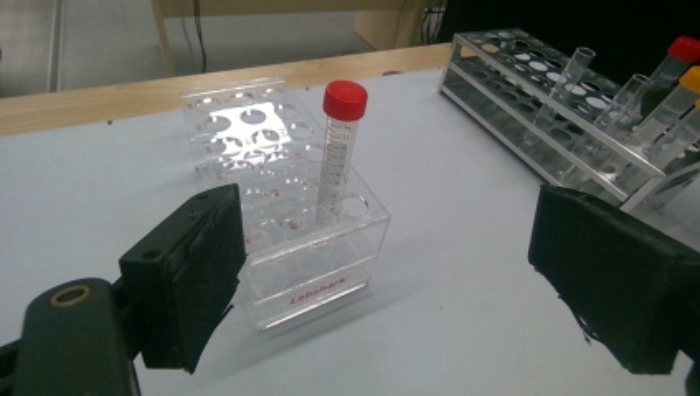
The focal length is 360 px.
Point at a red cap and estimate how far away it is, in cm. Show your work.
Position in the image: (345, 94)
Endpoints: (324, 101), (365, 101)
Size in pixels = 365 - 324 = 41 px
Actual size ≈ 2.0 cm
Distance = focal length × actual size / size in pixels = 360 × 2.0 / 41 = 17.6 cm
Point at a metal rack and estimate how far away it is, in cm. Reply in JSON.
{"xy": [499, 81], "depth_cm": 39.0}
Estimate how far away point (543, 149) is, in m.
0.342
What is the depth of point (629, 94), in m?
0.274
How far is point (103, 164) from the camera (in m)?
0.291
